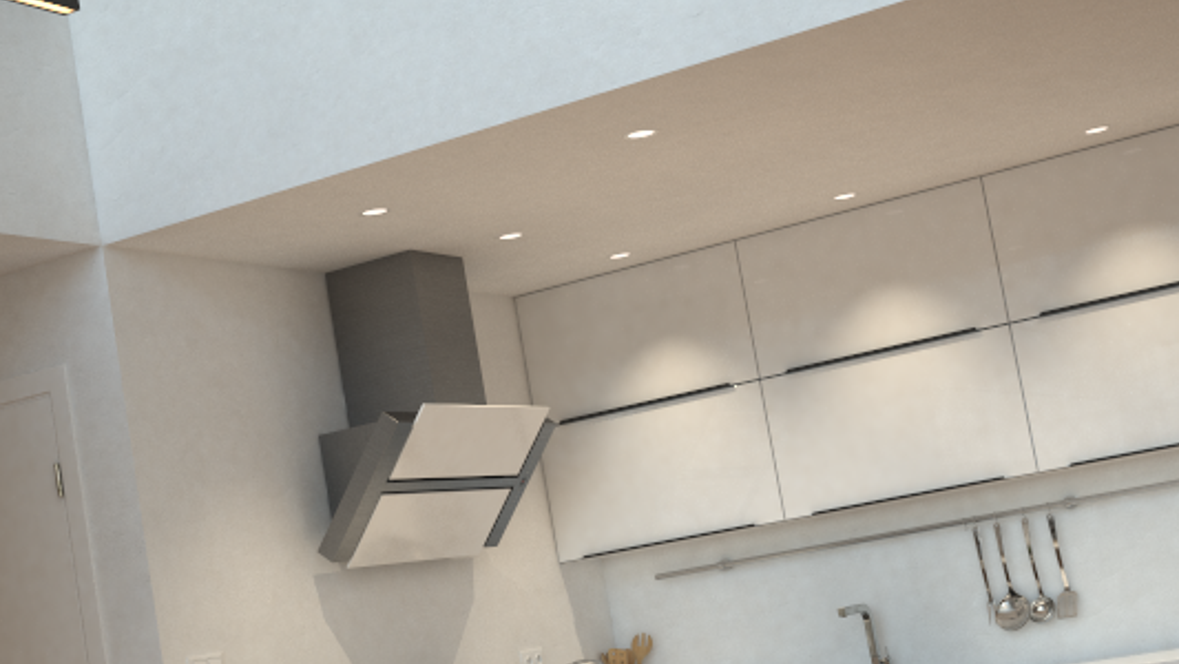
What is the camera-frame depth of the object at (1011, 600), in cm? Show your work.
Edge pixels: (1022, 515), (1045, 621)
Actual size across the view ≈ 35.4 cm
Size in the image = √((1045 - 1022)² + (621 - 515)²) = 108 px
Focal length ≈ 1960 px
Depth = focal length × actual size / size in the image = 1960 × 35.4 / 108 = 642.4 cm
